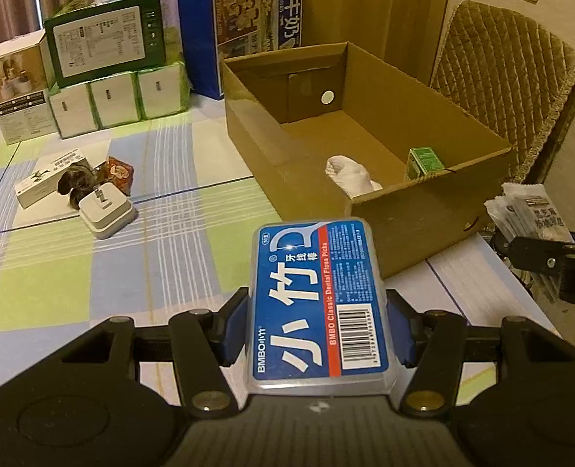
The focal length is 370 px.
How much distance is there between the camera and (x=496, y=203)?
0.657ft

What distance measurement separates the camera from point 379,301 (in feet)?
0.43

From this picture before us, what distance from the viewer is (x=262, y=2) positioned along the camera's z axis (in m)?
0.60

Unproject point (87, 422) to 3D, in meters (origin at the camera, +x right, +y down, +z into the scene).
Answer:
(-0.036, 0.034, 0.052)

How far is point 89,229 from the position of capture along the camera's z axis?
42.2 cm

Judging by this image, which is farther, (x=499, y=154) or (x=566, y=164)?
(x=566, y=164)

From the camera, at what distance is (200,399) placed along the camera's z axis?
2.56 inches

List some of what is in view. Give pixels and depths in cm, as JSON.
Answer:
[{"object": "blue label", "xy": [317, 303], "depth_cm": 13.4}, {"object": "open brown cardboard box", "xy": [432, 210], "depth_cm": 32.3}]

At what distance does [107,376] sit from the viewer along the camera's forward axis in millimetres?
66

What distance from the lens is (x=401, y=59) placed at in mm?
957

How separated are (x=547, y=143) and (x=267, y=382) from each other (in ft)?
2.83

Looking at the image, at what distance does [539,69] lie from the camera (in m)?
0.60

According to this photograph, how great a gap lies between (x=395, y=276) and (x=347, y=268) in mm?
252

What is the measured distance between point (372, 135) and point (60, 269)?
49.4 cm

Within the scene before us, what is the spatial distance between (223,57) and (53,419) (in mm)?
652

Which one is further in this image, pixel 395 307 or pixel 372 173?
pixel 372 173

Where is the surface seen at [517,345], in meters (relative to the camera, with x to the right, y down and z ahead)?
(0.056, 0.029, 0.074)

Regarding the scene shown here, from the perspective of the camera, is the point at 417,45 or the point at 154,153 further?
the point at 417,45
